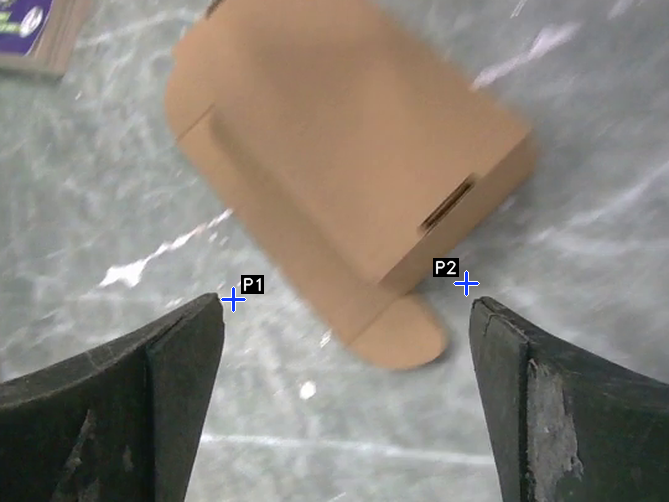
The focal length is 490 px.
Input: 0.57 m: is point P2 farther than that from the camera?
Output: No
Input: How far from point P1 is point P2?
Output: Around 0.138 m
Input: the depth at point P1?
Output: Around 0.296 m
